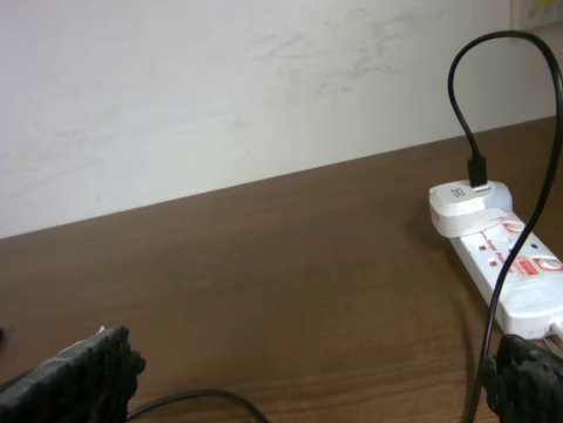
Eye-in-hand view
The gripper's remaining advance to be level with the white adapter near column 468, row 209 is 0.244 meters.
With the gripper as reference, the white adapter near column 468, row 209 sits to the right.
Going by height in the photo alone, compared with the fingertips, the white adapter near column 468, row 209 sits higher.
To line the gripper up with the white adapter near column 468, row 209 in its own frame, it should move 0.137 meters to the right and 0.072 meters down.
